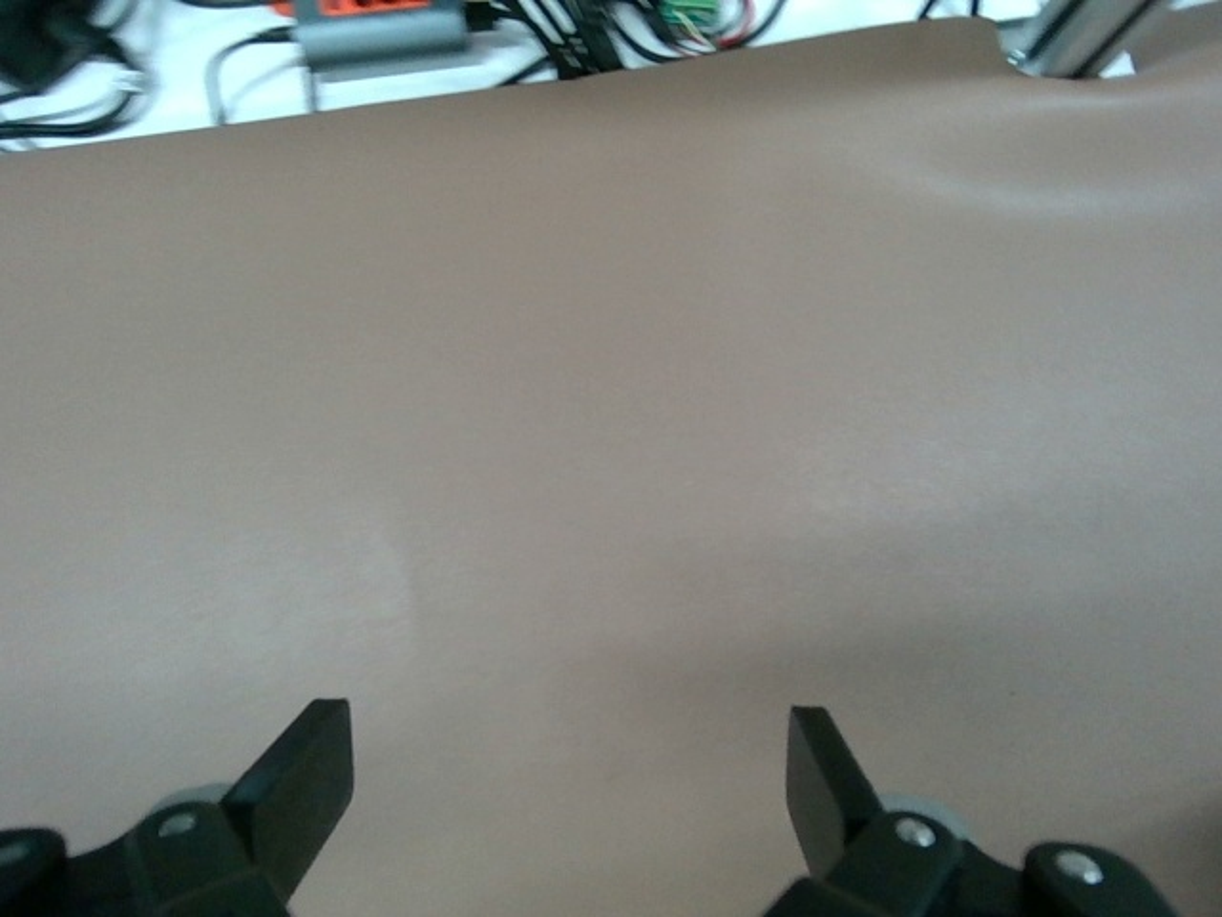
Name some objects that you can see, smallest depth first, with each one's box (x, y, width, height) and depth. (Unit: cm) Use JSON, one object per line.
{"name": "black cable", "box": [0, 34, 147, 105], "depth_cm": 42.4}
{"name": "black cable", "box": [204, 27, 88, 99], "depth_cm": 43.1}

